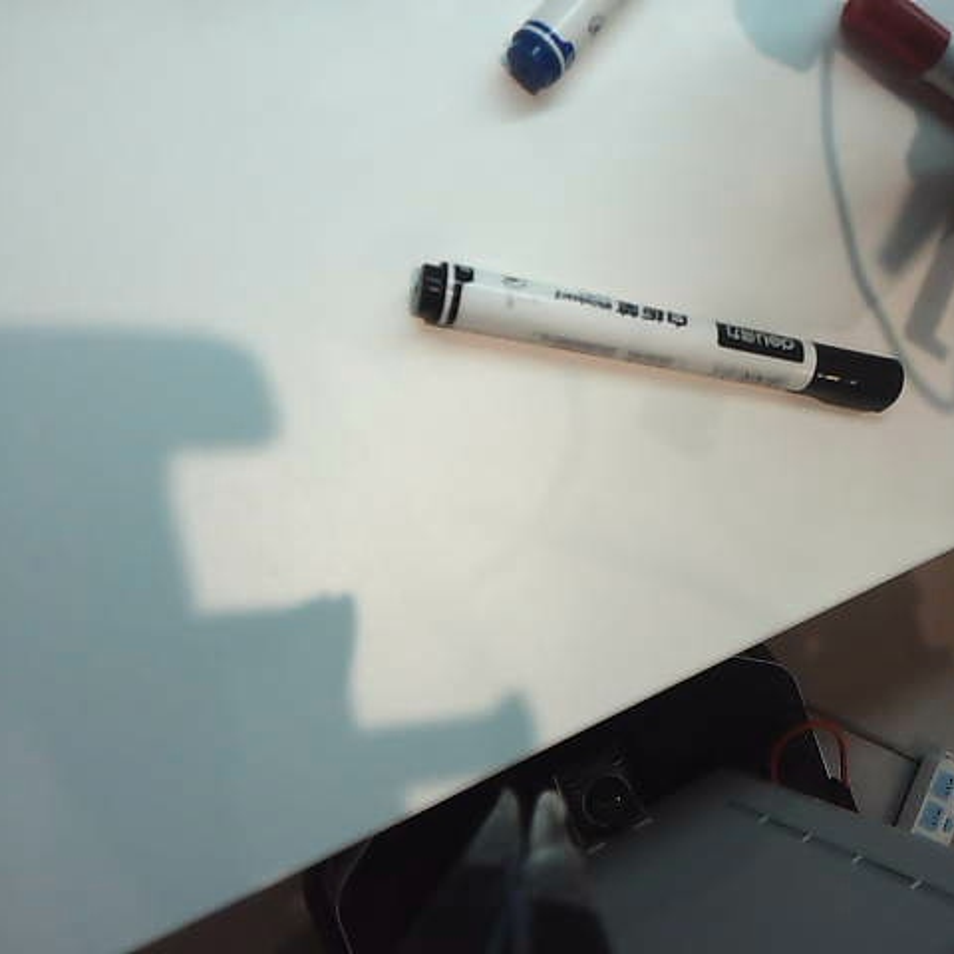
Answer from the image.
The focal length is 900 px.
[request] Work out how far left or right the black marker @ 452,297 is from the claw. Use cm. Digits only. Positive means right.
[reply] -3.2
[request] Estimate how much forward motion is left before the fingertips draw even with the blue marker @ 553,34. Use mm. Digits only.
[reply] 195
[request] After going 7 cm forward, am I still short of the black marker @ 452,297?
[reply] Yes
